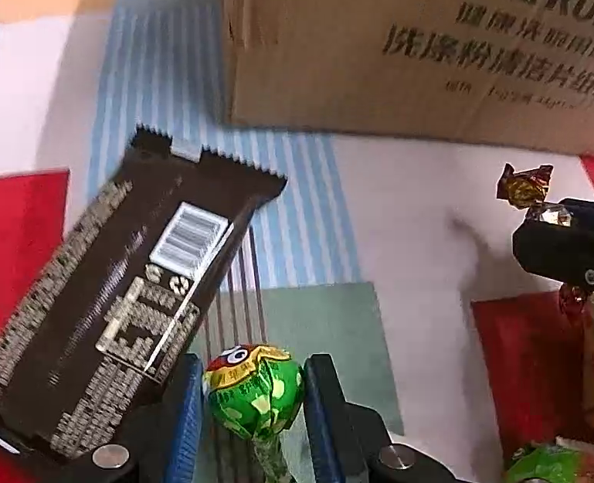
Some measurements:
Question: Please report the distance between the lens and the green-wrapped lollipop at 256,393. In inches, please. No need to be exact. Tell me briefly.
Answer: Its depth is about 4 inches.

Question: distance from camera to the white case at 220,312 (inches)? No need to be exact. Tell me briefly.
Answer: I don't see any white case in this image.

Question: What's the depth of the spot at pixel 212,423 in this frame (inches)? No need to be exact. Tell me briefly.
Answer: Estimated at 5 inches.

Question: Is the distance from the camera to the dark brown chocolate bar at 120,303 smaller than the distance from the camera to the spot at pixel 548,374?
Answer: Yes

